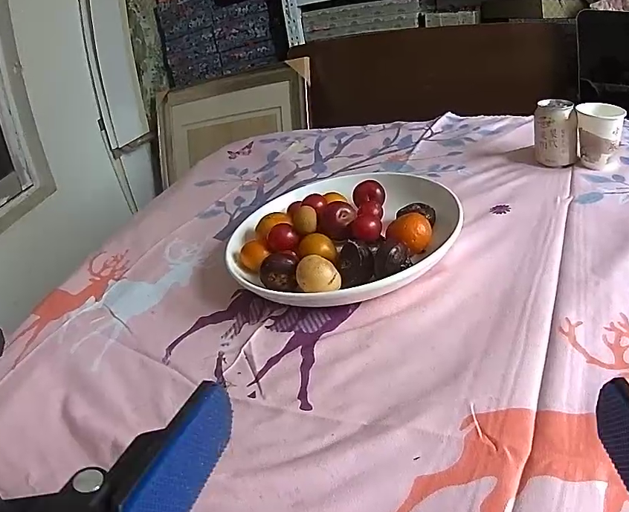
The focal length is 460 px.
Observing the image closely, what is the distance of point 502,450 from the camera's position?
250mm

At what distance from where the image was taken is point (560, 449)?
236mm

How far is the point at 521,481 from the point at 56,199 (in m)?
1.587

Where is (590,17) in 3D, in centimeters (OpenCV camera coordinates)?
(72.7, -67.7, 97.3)

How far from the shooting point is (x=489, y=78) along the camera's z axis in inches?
49.17

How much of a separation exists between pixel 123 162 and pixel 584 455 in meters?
1.763

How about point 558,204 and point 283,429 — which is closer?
point 283,429

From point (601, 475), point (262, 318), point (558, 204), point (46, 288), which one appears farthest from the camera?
point (46, 288)

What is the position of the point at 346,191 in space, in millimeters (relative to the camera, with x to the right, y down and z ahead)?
(41, -83, 590)

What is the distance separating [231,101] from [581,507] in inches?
62.93

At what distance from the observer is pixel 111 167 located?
1603mm

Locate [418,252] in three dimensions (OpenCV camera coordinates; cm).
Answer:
(10.4, -0.3, 45.2)

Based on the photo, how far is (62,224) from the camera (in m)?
1.421

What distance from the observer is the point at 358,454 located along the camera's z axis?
0.915 feet

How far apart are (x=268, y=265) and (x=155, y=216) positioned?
370mm

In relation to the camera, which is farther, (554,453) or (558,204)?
(558,204)

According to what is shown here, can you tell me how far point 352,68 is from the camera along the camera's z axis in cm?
141.5

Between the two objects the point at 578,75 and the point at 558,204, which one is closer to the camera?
the point at 558,204

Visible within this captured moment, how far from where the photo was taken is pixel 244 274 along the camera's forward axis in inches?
18.71

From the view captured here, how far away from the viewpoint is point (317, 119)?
152.4cm

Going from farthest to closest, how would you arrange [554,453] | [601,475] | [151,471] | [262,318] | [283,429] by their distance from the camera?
[262,318]
[283,429]
[554,453]
[601,475]
[151,471]

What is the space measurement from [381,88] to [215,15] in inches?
29.31

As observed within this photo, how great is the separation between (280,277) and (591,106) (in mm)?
487
